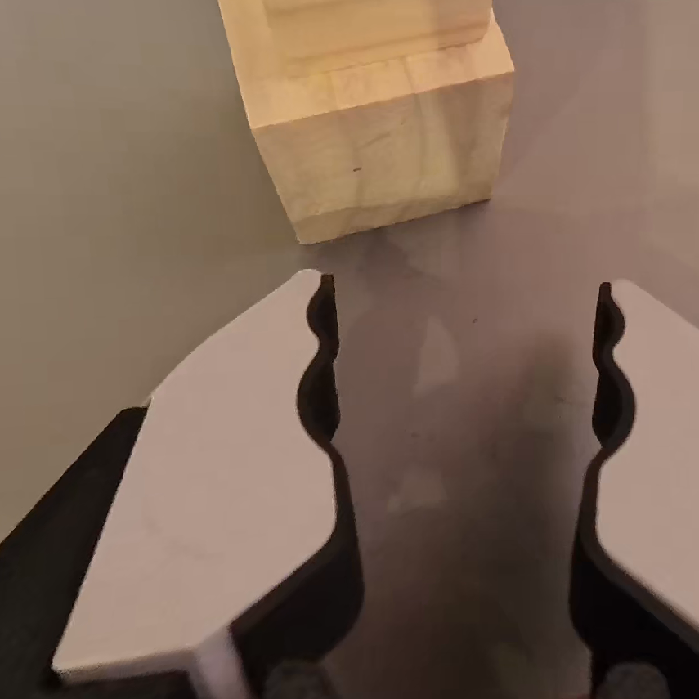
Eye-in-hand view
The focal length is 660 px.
Measured from the camera, the farther of the spot at (406,623) and the spot at (19,176) is the spot at (19,176).
In the real scene, the spot at (93,614) and the spot at (221,149) are separated by 5 inches, point to point.
In this image, the depth of the spot at (93,614) is roughly 3 inches.
In this image, the depth of the spot at (196,117) is roughly 7 inches.
Measured from the camera, the spot at (221,149) is 7 inches away.
The Euclidean distance from the spot at (406,623) to the spot at (196,117) measures 5 inches.
Of the pair the spot at (691,150) and the spot at (210,414), the one farther out is the spot at (691,150).
